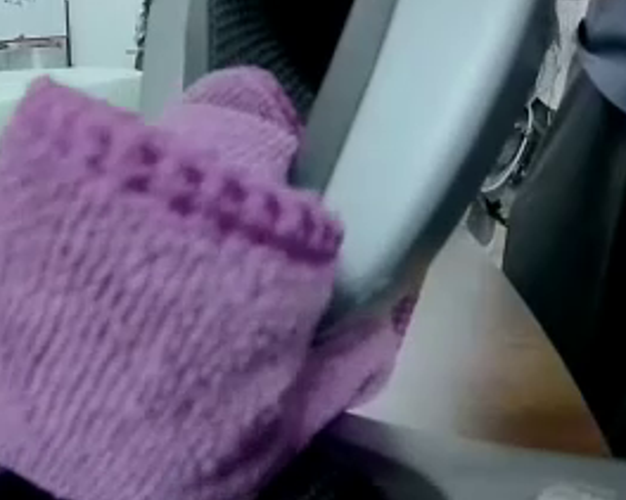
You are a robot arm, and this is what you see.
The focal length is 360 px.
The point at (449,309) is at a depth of 0.207 meters.
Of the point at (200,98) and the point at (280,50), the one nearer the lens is the point at (200,98).
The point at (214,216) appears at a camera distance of 0.045 meters.
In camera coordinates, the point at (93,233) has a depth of 0.038 meters.
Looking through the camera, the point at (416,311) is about 0.197 meters away.
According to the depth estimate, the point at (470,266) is 0.256 meters from the camera.
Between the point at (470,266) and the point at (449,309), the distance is 0.061 meters.
